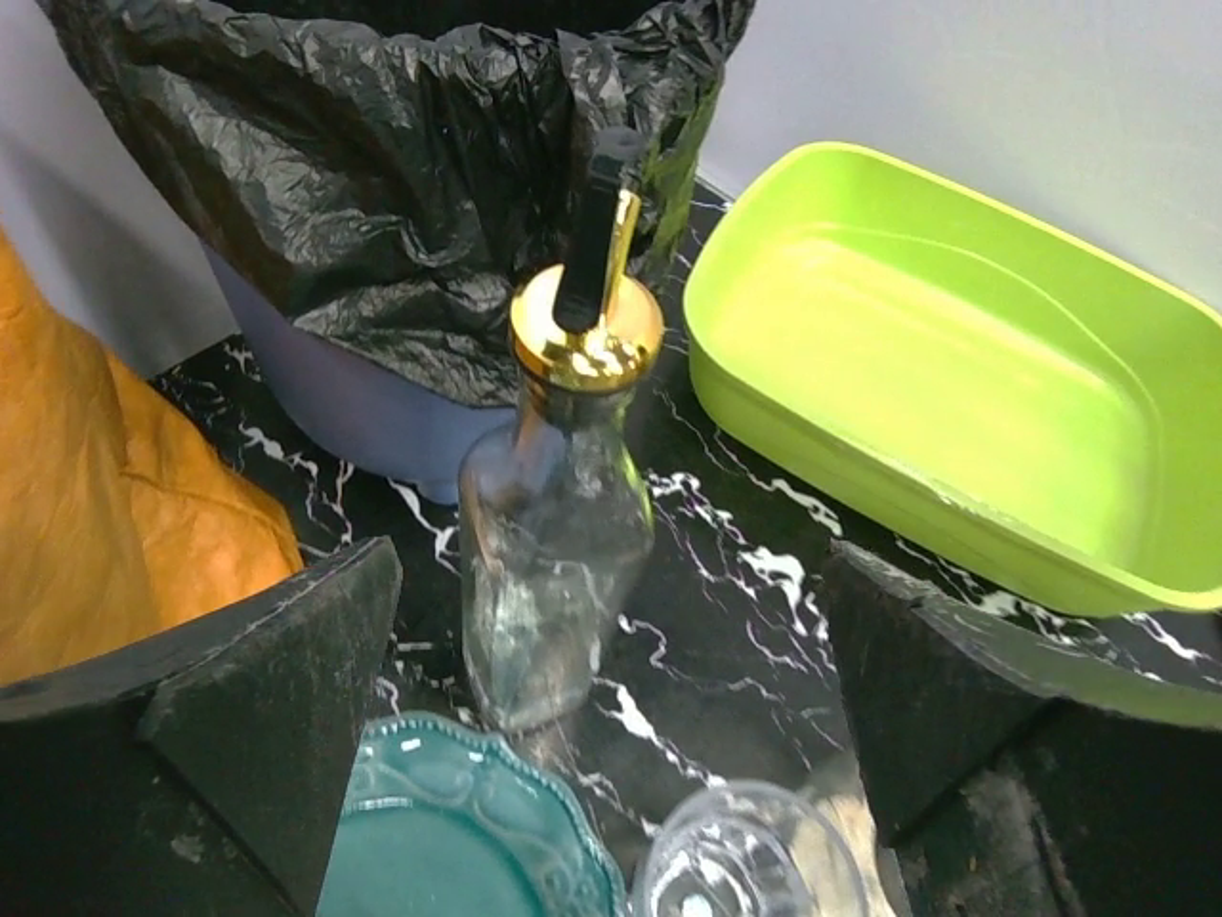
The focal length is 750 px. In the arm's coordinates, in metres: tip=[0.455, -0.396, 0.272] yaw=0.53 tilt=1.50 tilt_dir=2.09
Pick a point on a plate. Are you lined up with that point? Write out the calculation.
Plate: pixel (455, 830)
Where the gripper would land if lowered vertically: (529, 808)
Offset right in the picture ~ -0.032 m
Offset up in the picture ~ -0.008 m
Picture right, in the arm's axes = (cos(yaw), sin(yaw)) = (cos(0.53), sin(0.53)) = (0.863, 0.506)
Picture up, in the arm's axes = (-sin(yaw), cos(yaw)) = (-0.506, 0.863)
Move = offset right * picture right + offset up * picture up = -0.032 * (0.863, 0.506) + (-0.008) * (-0.506, 0.863) = (-0.024, -0.023) m
New position = tip + move = (0.455, -0.396) + (-0.024, -0.023) = (0.431, -0.419) m
Length of the move = sqrt((-0.024)**2 + (-0.023)**2) = 0.033 m
Lined up (within 0.02 m)? 0.033 >= 0.02, so no
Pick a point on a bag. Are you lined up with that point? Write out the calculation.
Bag: pixel (379, 157)
Where the gripper would land if lowered vertically: (529, 808)
Offset right in the picture ~ -0.066 m
Offset up in the picture ~ 0.115 m
Picture right, in the arm's axes = (cos(yaw), sin(yaw)) = (cos(0.53), sin(0.53)) = (0.863, 0.506)
Picture up, in the arm's axes = (-sin(yaw), cos(yaw)) = (-0.506, 0.863)
Move = offset right * picture right + offset up * picture up = -0.066 * (0.863, 0.506) + 0.115 * (-0.506, 0.863) = (-0.115, 0.066) m
New position = tip + move = (0.455, -0.396) + (-0.115, 0.066) = (0.340, -0.330) m
Length of the move = sqrt((-0.115)**2 + 0.066**2) = 0.133 m
Lined up (within 0.02 m)? 0.133 >= 0.02, so no
